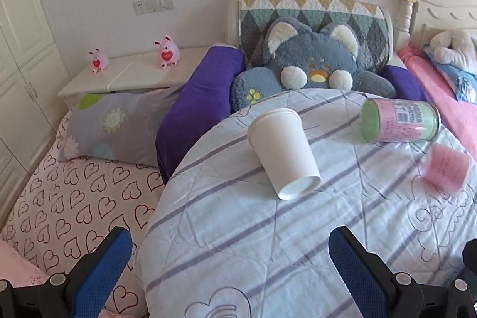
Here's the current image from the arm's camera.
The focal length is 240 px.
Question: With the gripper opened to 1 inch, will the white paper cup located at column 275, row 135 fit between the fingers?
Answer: No.

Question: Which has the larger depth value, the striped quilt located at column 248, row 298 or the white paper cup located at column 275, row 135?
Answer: The white paper cup.

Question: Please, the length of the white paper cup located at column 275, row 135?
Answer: Around 4 inches.

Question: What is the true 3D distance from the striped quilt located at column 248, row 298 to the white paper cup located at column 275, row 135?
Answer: Around 7 inches.

